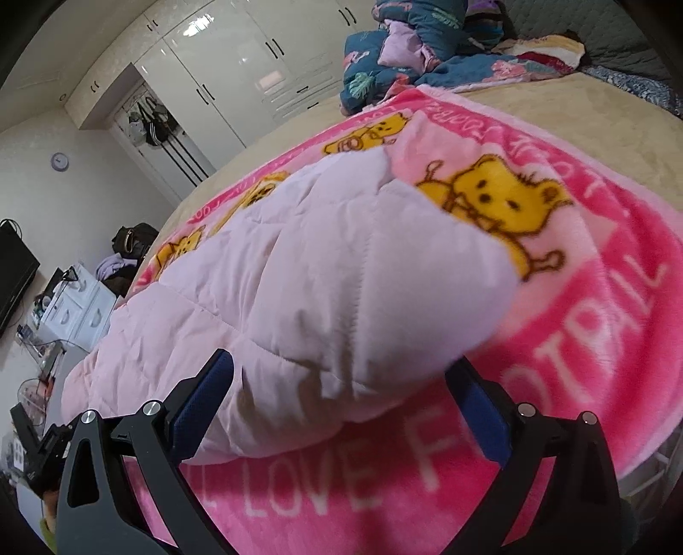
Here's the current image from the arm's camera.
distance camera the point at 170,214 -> About 113 in.
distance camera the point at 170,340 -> About 6 in.
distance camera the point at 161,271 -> About 25 in.
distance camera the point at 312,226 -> About 5 in.
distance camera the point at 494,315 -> About 3 in.
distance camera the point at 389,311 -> About 3 in.
